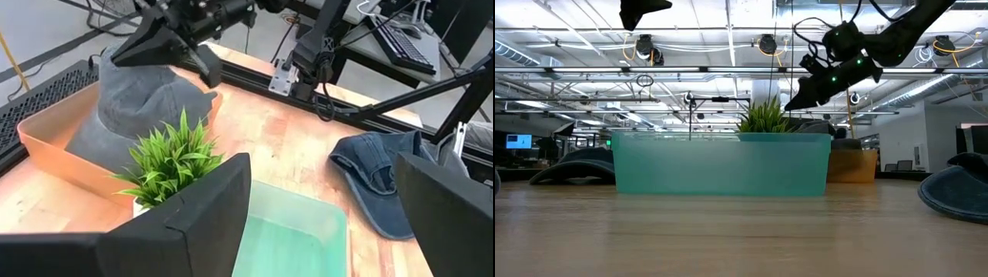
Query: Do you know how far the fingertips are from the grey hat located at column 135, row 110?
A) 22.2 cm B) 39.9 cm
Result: B)
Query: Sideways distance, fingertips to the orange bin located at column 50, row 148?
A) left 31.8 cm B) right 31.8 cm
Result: A)
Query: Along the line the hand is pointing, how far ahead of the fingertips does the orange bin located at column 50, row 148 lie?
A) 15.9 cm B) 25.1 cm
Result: B)
